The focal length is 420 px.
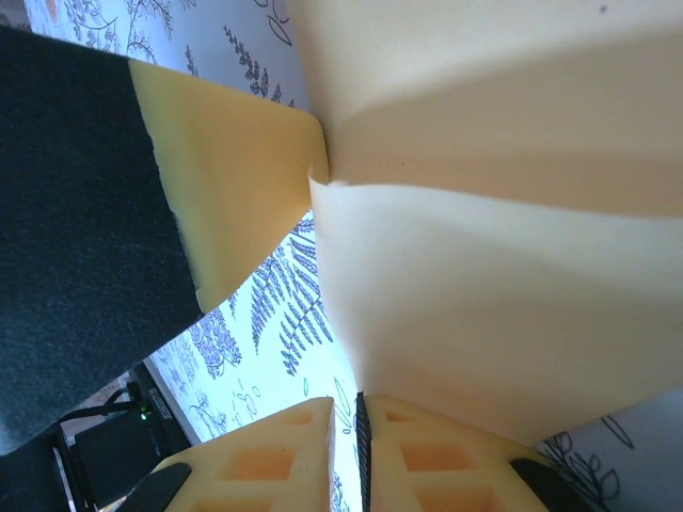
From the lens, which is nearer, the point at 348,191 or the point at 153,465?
the point at 348,191

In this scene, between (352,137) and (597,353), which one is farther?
(352,137)

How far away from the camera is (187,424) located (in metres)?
0.30

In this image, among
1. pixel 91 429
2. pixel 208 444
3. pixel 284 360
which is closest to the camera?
pixel 208 444

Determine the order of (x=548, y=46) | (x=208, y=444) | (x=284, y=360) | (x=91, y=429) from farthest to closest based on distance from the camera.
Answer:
(x=91, y=429) > (x=284, y=360) > (x=208, y=444) > (x=548, y=46)

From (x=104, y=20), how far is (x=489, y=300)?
0.713ft

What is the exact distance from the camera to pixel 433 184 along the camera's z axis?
6.6 centimetres

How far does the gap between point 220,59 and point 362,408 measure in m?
0.10

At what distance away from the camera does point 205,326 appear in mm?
194

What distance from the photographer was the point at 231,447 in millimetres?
67

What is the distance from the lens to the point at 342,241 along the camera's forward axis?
8.6cm

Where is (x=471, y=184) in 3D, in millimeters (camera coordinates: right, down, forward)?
(18, -10, 61)

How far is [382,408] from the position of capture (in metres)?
0.08

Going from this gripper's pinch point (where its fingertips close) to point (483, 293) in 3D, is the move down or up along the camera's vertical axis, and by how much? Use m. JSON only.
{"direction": "up", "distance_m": 0.030}

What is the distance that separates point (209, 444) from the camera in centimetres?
6.9

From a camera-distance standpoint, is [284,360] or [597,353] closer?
[597,353]

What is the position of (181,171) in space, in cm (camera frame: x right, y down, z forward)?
(-2.2, -1.2, 5.7)

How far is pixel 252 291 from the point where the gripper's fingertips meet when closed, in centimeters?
6.0

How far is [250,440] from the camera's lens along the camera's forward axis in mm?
70

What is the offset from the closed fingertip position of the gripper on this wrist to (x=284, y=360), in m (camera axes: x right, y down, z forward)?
(-0.020, -0.002, 0.039)

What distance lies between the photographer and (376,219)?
77 millimetres

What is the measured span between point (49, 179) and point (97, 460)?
34.7cm

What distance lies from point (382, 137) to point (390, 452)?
52mm

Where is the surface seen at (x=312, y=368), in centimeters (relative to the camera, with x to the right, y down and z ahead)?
(-0.9, 3.2, 11.9)

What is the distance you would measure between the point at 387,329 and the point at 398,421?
1.7 cm

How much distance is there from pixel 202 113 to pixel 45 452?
35.4 cm

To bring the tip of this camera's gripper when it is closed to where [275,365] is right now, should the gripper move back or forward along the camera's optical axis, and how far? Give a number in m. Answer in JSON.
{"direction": "forward", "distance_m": 0.046}
